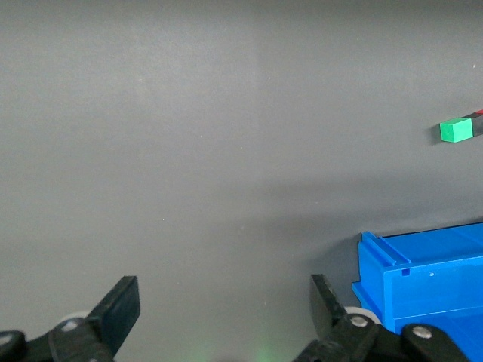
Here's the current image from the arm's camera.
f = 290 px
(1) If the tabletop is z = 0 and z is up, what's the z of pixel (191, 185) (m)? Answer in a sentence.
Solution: Pixel (191, 185) is 0.000 metres above the tabletop.
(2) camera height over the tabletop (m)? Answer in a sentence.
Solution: The camera is 0.560 metres above the tabletop.
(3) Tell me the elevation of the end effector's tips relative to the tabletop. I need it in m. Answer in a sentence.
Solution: The tool tip's height over the tabletop is 0.415 metres.
